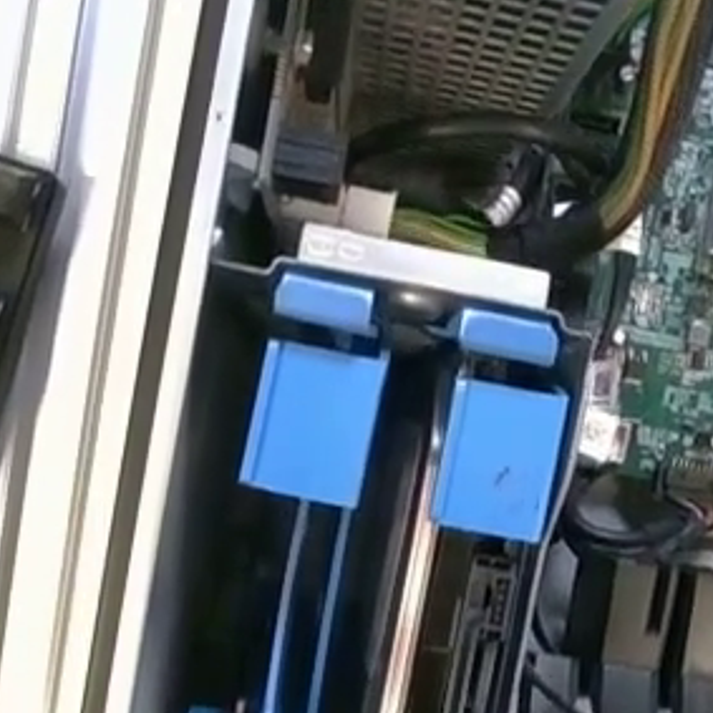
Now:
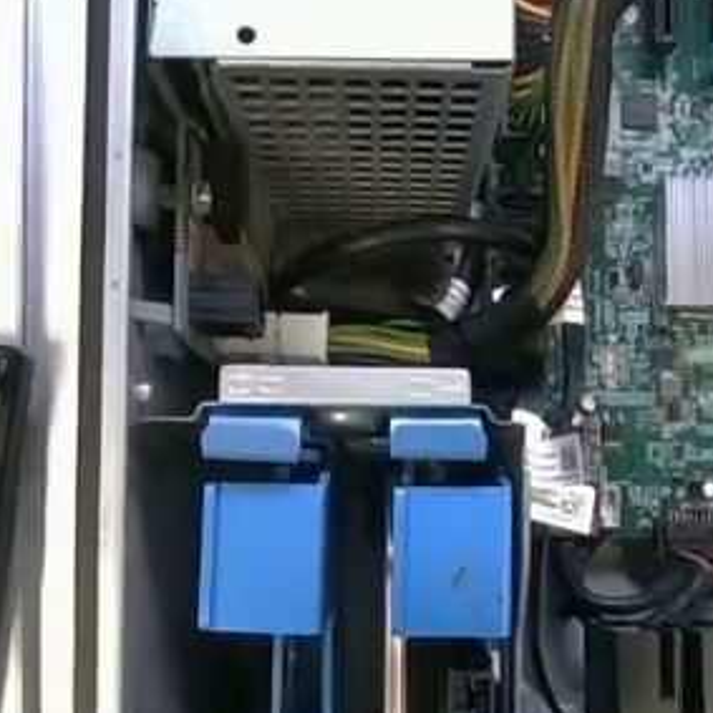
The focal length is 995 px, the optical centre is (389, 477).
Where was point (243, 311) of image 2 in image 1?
[325, 172]
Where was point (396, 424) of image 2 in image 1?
[469, 314]
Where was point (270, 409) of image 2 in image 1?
[346, 277]
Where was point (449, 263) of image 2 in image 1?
[507, 169]
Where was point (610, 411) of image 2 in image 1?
[636, 349]
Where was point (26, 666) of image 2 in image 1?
[11, 495]
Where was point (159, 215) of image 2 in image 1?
[260, 58]
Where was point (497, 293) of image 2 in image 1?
[560, 207]
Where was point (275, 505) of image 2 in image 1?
[337, 372]
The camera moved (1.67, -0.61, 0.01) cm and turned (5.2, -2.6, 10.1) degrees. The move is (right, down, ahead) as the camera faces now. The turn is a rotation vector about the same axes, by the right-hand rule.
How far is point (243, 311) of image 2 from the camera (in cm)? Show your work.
In image 1: (325, 172)
Lens distortion: small
Corrected for the turn = (325, 172) rotated by (-5.2, 2.6, -10.1) degrees = (328, 280)
Shift in x = 328 - 243 = 85 px
Pixels from centre = 328 - 389 = -61 px
Depth = (focal length * move right - pixels from centre * move ahead) / shift = (995 * 1.67 - (-61) * 0.01) / 85 = (1661.65 - (-0.61)) / 85 = 1662.26 / 85 = 19.6 cm
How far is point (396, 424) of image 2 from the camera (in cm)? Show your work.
In image 1: (469, 314)
Lens distortion: small
Corrected for the turn = (469, 314) rotated by (-5.2, 2.6, -10.1) degrees = (492, 389)
Shift in x = 492 - 396 = 96 px
Pixels from centre = 492 - 389 = 103 px
Depth = (focal length * move right - pixels from centre * move ahead) / shift = (995 * 1.67 - 103 * 0.01) / 96 = (1661.65 - 1.03) / 96 = 1660.62 / 96 = 17.3 cm
